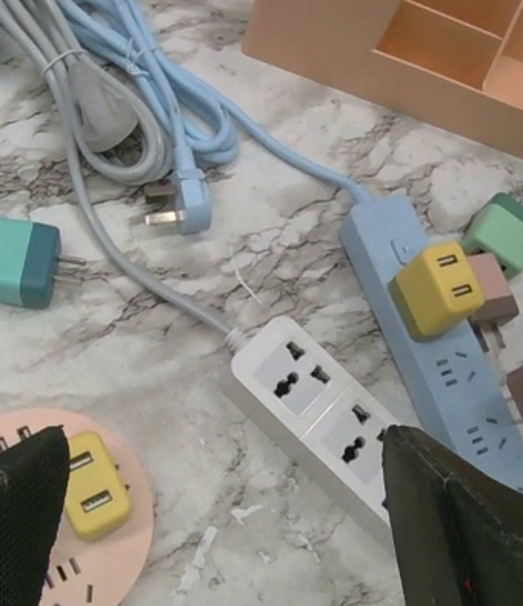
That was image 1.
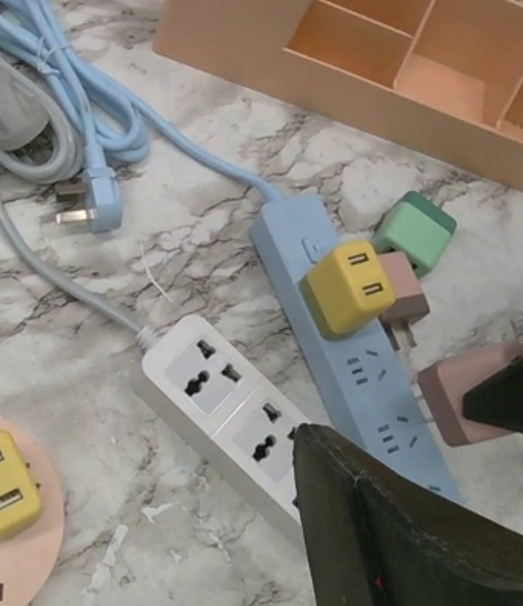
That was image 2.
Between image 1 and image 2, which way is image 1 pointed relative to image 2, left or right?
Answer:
Left.
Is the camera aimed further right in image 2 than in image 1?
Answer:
Yes.
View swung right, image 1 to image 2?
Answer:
Yes.
